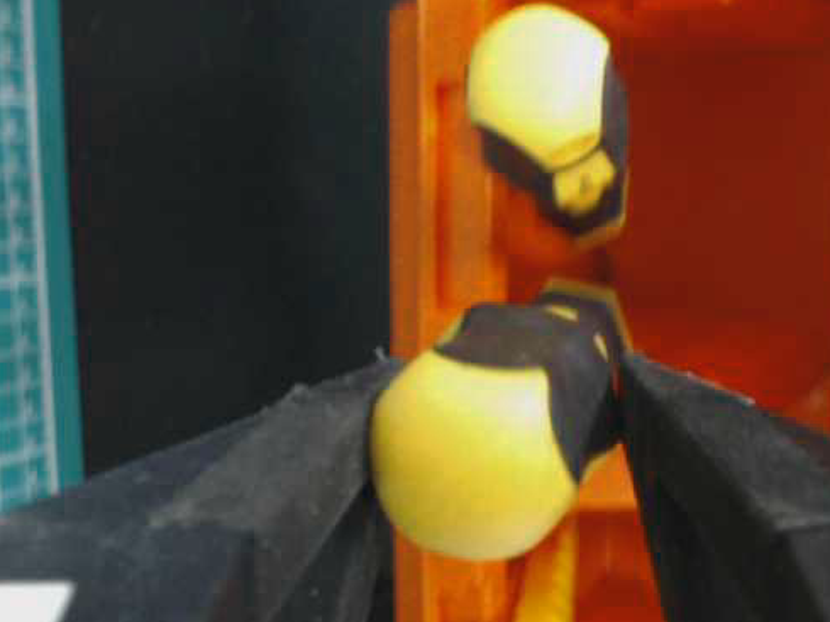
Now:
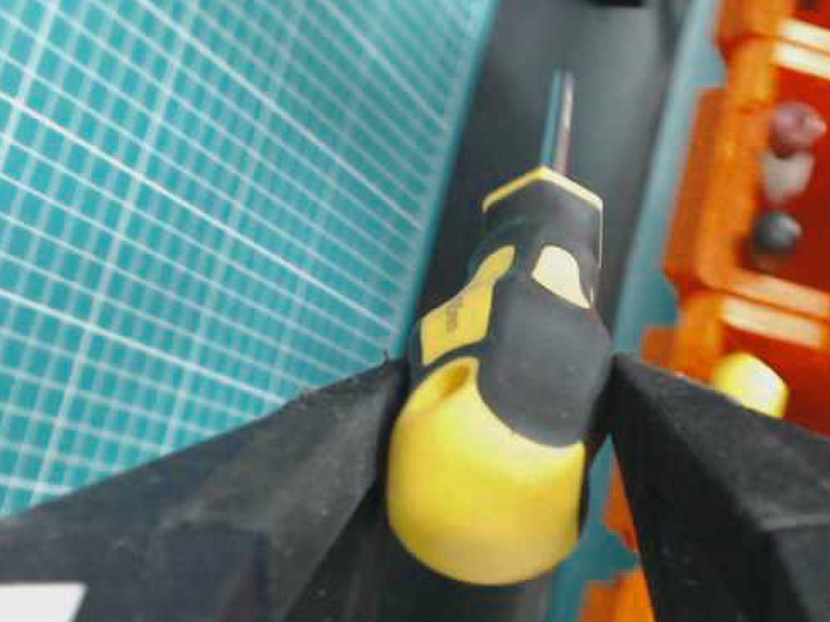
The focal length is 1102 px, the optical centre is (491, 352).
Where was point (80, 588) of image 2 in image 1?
on the gripper
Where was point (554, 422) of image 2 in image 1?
moved
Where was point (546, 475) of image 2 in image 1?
moved
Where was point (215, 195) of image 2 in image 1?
out of view
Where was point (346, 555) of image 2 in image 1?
on the gripper
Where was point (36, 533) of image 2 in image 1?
on the gripper
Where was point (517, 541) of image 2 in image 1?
moved
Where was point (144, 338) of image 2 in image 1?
out of view
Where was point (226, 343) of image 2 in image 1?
out of view
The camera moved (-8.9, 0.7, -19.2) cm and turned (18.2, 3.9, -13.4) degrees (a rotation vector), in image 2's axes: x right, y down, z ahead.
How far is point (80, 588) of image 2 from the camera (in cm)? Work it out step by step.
Match in image 1: it moves with the camera, so can't triangulate
Estimated depth ≈ 7.9 cm
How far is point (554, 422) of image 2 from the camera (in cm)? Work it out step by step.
Match in image 1: it moved, so can't triangulate
Estimated depth ≈ 13.6 cm
